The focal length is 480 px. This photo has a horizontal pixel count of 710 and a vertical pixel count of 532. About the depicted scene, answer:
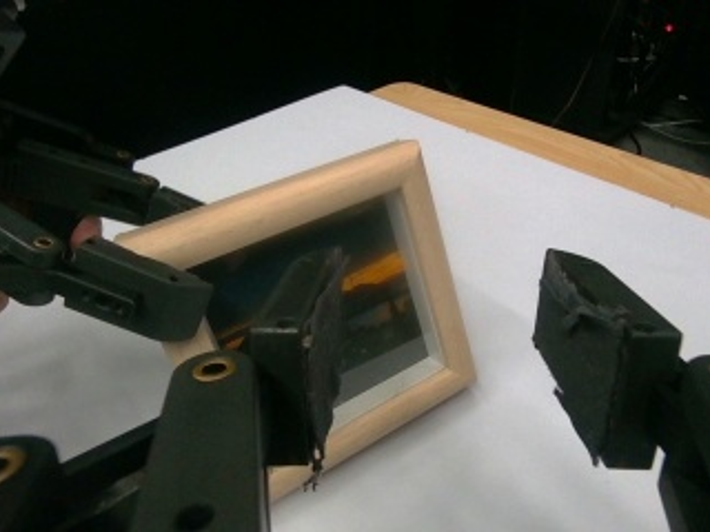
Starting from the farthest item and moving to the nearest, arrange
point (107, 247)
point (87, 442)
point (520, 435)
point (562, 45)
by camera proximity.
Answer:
1. point (562, 45)
2. point (87, 442)
3. point (520, 435)
4. point (107, 247)

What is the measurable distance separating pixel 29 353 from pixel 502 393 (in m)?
0.27

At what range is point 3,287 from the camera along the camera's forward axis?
14.3 cm

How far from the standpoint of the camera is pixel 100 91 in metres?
0.88

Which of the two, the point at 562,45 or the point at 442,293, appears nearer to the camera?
the point at 442,293

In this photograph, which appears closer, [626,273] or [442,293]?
[442,293]

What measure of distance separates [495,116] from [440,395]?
0.40m

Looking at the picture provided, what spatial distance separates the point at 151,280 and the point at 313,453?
90 millimetres

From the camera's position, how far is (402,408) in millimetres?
216

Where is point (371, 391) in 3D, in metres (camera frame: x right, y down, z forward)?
(0.008, 0.057, 0.219)

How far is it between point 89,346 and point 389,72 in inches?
50.57

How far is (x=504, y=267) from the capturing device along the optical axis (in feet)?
1.01

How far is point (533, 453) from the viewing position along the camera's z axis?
0.21 m

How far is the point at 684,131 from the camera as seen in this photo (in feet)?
5.44

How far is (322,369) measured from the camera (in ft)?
0.28

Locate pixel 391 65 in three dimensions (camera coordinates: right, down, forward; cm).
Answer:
(10.8, -58.1, 138.8)

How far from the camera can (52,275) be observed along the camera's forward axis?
0.483ft
